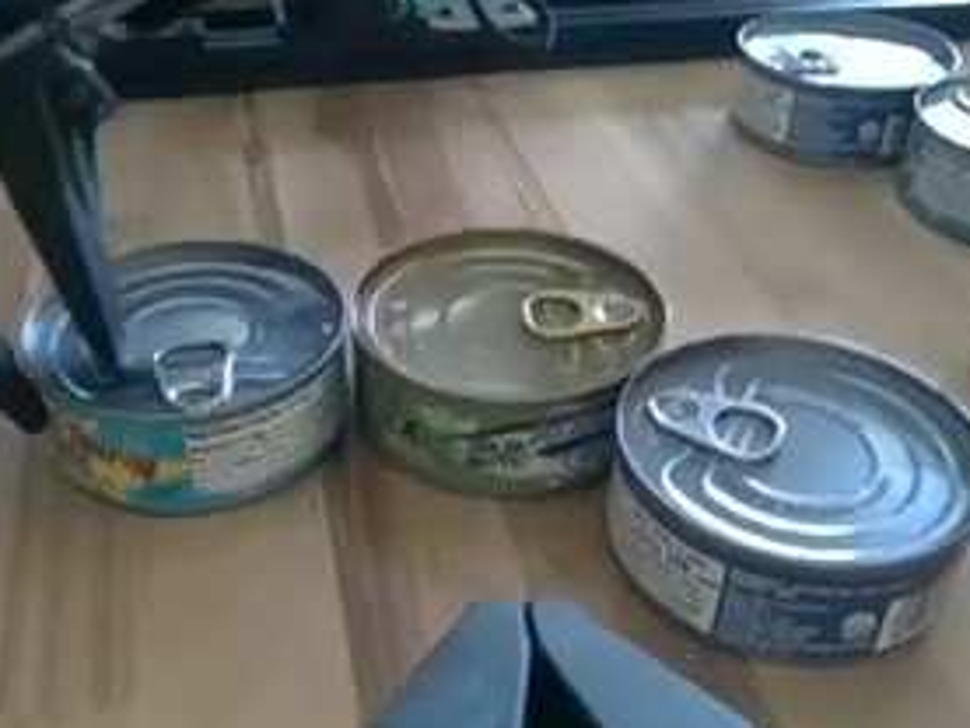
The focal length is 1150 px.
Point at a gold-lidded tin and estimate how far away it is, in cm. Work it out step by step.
Pixel: (513, 320)
Edges: (358, 364), (639, 364)
Size in the image = 639 - 358 = 281 px
Physical size ≈ 7.2 cm
Depth = focal length · physical size / size in the image = 1150 · 7.2 / 281 = 29.5 cm
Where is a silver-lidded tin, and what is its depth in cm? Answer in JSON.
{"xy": [838, 64], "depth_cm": 45.0}
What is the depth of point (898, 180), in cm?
43.0
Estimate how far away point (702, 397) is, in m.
0.279
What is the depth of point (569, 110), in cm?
49.3
